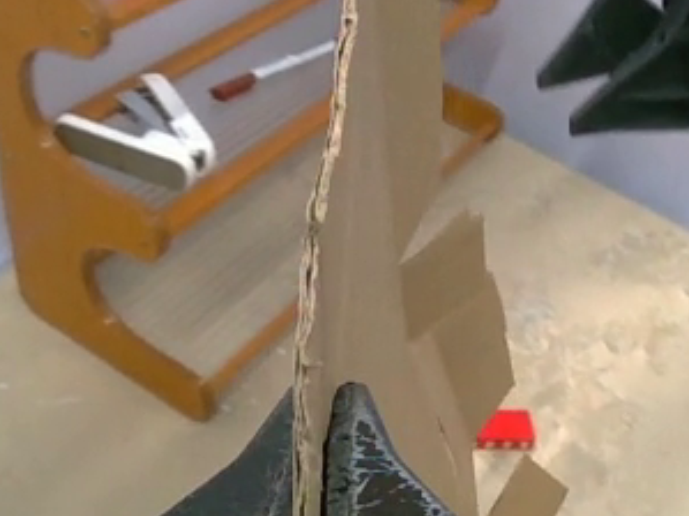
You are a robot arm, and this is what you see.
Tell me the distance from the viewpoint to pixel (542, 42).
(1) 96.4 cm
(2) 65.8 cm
1
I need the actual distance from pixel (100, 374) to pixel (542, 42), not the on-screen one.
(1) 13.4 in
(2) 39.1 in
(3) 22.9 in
3
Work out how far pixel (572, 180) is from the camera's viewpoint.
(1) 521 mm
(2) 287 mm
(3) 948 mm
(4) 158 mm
3
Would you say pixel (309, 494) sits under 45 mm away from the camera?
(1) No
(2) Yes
1
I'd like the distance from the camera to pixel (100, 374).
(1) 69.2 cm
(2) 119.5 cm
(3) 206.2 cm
1
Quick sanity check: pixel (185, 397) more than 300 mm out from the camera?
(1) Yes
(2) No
1
